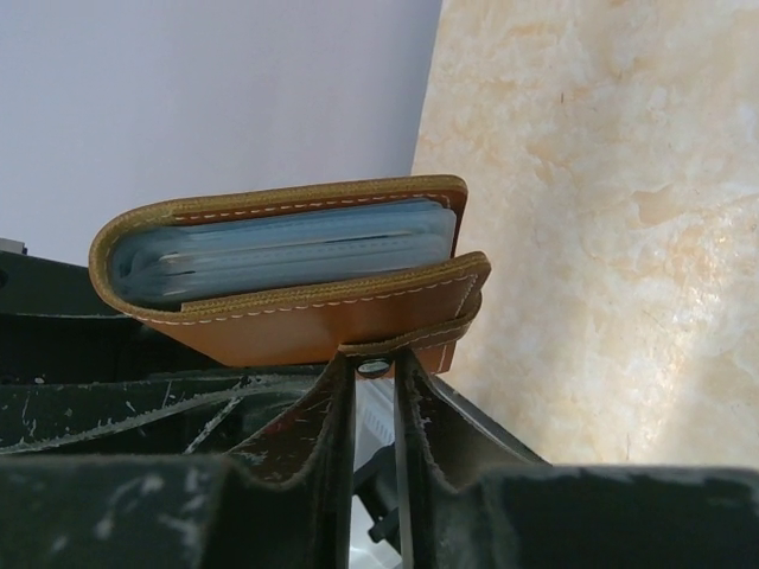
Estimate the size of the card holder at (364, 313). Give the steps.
True span ≈ 7.8 cm
Opposite edges: (90, 273), (488, 273)
Apparent span = 488 - 90 = 398 px
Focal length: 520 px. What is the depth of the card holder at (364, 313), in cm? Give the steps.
Distance from the camera = focal length * true span / apparent span = 520 * 7.8 / 398 = 10.2 cm
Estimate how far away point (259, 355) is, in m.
0.13
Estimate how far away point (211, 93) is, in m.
0.55
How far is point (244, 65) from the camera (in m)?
0.56
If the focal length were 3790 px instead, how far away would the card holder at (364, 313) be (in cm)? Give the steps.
Distance from the camera = focal length * true span / apparent span = 3790 * 7.8 / 398 = 74.3 cm
